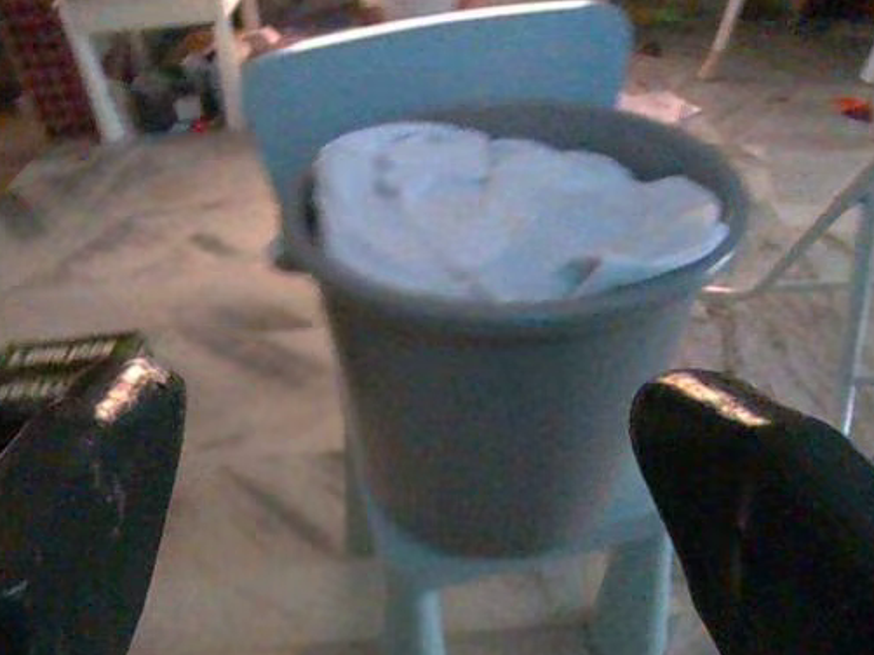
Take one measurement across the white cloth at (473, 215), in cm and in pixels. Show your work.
Actual size ≈ 25.7 cm
Edges: (315, 189), (706, 254)
Size in the image = sqrt((706 - 315)^2 + (254 - 189)^2) = 396 px
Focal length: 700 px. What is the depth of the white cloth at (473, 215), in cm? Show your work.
Distance = focal length * actual size / size in the image = 700 * 25.7 / 396 = 45.4 cm
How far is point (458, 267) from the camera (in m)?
0.43
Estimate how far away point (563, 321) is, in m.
0.37
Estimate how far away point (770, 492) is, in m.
0.07
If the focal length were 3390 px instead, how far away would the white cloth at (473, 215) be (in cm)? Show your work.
Distance = focal length * actual size / size in the image = 3390 * 25.7 / 396 = 220.0 cm
